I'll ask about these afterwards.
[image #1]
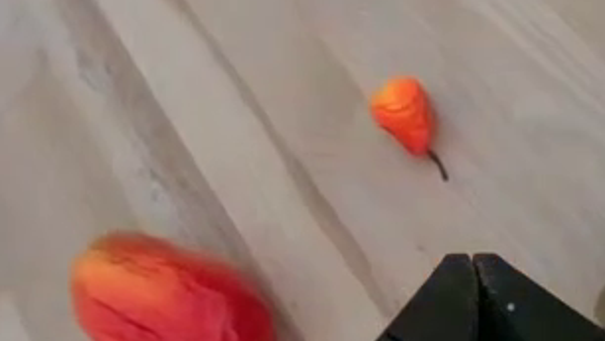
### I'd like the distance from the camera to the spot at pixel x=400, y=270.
approx. 11.9 inches

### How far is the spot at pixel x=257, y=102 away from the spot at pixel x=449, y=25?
approx. 4.5 inches

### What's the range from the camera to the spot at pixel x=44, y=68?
approx. 17.8 inches

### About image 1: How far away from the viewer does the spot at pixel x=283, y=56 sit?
approx. 14.3 inches

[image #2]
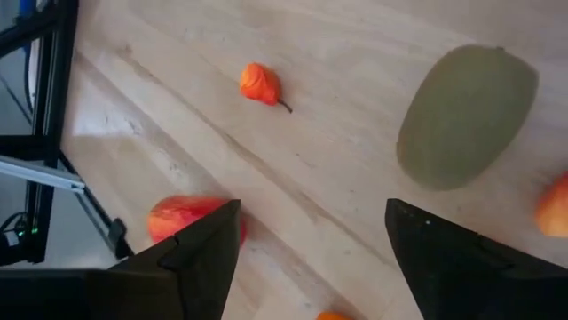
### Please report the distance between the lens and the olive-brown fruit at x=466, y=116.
approx. 5.2 inches

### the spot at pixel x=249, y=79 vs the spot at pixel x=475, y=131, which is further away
the spot at pixel x=249, y=79

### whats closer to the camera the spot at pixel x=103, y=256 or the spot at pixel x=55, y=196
the spot at pixel x=103, y=256

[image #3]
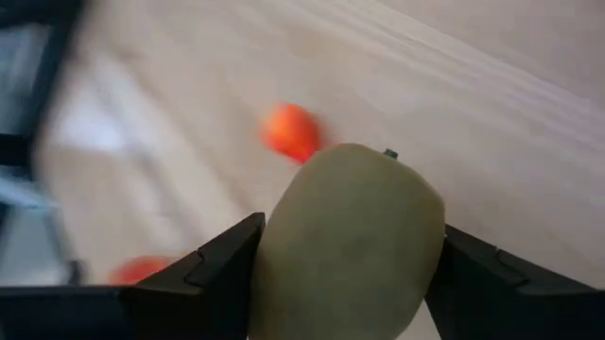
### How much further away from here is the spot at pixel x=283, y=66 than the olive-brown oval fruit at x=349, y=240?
approx. 5.0 inches

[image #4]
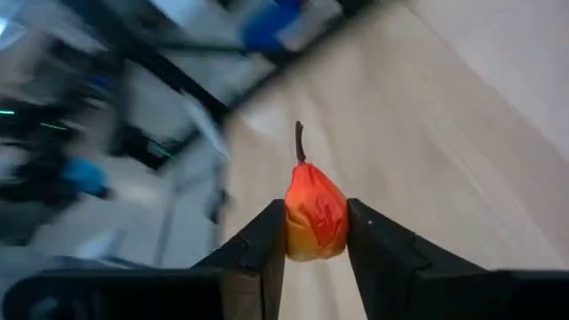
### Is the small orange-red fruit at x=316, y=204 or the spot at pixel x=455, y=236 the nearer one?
the small orange-red fruit at x=316, y=204

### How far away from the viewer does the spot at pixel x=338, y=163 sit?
approx. 15.7 inches

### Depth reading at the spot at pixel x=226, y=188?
approx. 21.7 inches

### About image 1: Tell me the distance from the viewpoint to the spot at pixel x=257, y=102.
approx. 14.3 inches

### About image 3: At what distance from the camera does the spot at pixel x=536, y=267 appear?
approx. 2.5 inches

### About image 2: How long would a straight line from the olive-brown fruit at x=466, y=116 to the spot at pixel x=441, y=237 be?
approx. 3.4 inches

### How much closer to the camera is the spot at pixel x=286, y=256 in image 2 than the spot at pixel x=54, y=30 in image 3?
5.9 inches

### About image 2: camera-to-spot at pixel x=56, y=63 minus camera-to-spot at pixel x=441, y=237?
approx. 15.3 inches

